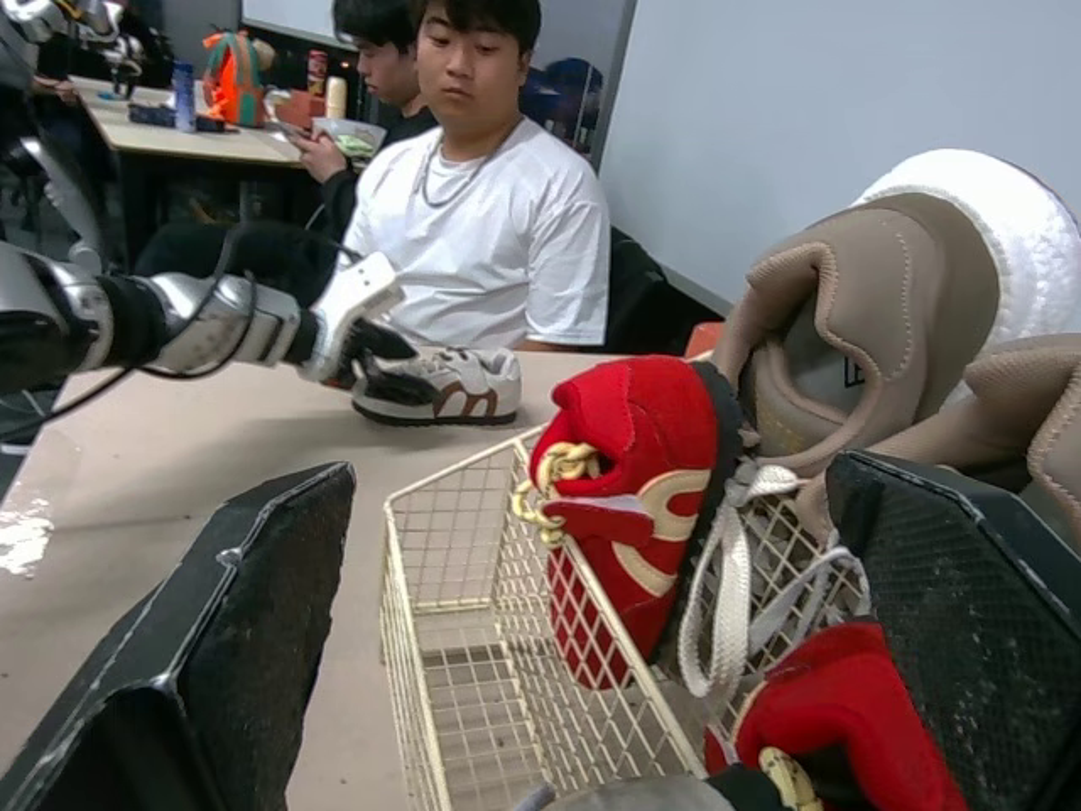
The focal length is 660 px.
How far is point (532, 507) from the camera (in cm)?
28.8
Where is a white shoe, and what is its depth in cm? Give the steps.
Pixel: (478, 384)
Edges: (437, 352), (437, 423)
Size in pixels = 423 - 352 = 71 px
Physical size ~ 6.5 cm
Depth = focal length * physical size / size in pixels = 660 * 6.5 / 71 = 60.4 cm
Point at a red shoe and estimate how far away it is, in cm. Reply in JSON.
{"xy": [659, 421], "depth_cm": 23.3}
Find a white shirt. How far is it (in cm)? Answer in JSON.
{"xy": [504, 266], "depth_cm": 96.8}
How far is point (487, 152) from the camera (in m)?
0.966
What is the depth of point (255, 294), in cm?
46.7
